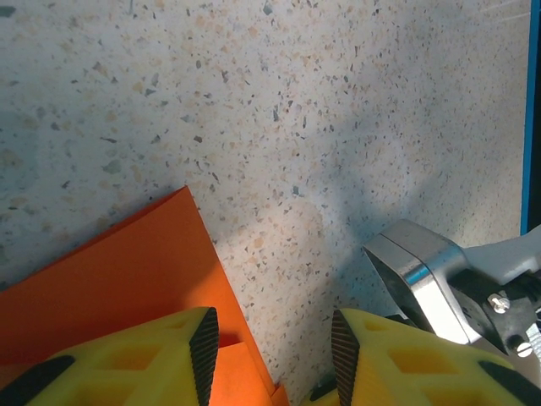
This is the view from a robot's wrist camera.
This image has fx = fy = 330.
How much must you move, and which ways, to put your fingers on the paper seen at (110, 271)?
Left 0.044 m, then up 0.017 m, then forward 0.001 m.
